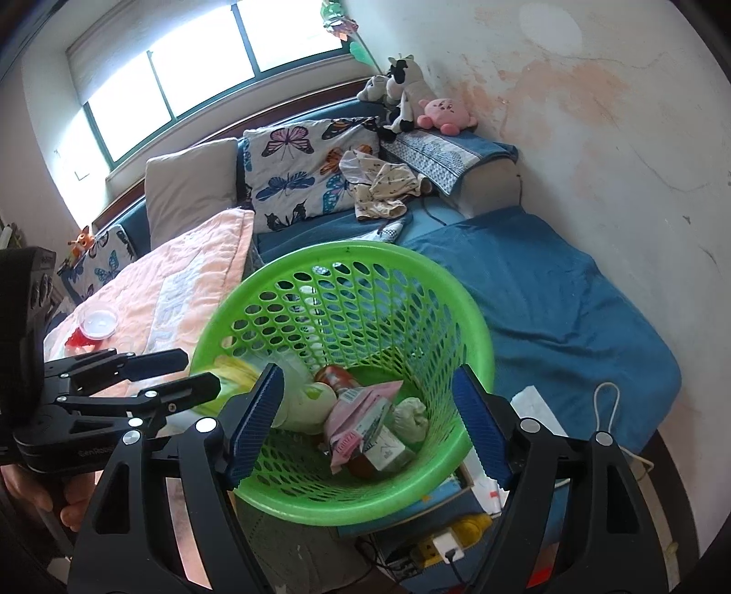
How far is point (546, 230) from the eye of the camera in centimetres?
68.9

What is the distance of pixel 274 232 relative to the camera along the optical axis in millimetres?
1042

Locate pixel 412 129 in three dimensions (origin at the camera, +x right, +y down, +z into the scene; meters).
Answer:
(0.173, -0.645, 0.961)

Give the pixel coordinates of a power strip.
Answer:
(448, 544)

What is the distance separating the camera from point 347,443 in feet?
0.89

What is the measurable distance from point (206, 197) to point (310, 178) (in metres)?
0.47

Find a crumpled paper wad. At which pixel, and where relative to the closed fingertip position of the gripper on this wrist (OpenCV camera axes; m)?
(411, 416), offset (0.053, 0.114, 0.192)

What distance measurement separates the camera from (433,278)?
26.4 centimetres

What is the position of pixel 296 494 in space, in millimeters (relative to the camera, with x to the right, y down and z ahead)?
(-55, 153, 171)

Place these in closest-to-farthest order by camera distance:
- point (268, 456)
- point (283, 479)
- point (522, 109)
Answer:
point (283, 479), point (268, 456), point (522, 109)

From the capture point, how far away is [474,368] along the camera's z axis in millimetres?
202

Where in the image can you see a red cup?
(96, 325)

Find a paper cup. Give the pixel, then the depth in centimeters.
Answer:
[311,402], 30.5 centimeters

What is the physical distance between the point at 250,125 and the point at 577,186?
150.2cm

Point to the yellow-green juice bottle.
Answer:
(233, 370)

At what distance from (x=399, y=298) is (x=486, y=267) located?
41.5 centimetres

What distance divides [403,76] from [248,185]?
78.9 cm

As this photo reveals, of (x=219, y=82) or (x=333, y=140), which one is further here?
(x=219, y=82)

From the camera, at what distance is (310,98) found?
48.53 inches

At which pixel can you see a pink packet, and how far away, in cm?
(361, 411), 30.0 cm

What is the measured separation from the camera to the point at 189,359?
255 millimetres

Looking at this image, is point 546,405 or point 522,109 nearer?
point 546,405

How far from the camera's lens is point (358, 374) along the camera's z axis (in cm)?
44.2
